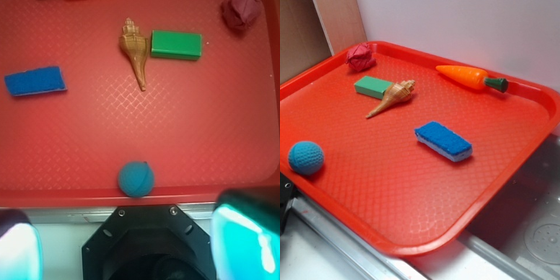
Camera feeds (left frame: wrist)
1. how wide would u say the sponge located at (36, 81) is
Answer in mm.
Best guess: 29 mm.
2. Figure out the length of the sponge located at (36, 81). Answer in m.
It's 0.068 m long.
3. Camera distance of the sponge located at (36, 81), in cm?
27.0 cm.
